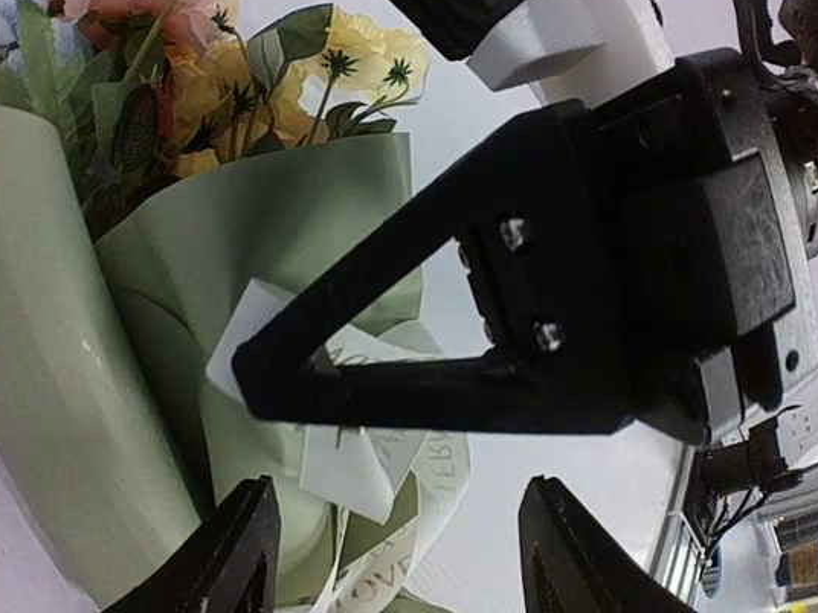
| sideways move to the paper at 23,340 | left 10.0 cm |
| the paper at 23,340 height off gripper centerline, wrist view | up 1.6 cm |
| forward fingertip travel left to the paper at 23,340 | 2.4 cm |
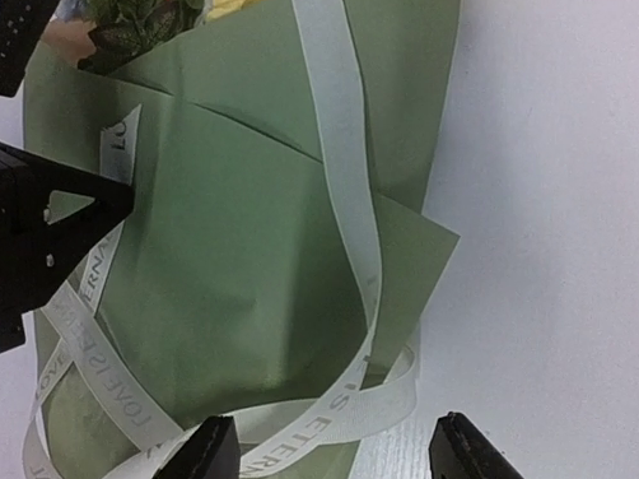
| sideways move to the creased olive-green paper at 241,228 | left 3.9 cm |
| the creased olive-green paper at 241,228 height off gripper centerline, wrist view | up 0.5 cm |
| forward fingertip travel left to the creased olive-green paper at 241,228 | 9.4 cm |
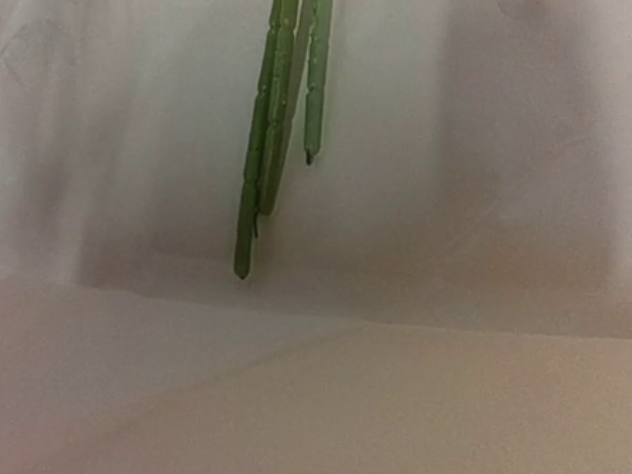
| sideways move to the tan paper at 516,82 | right 6.0 cm |
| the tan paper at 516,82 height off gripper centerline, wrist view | up 6.0 cm |
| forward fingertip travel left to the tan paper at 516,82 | 8.5 cm |
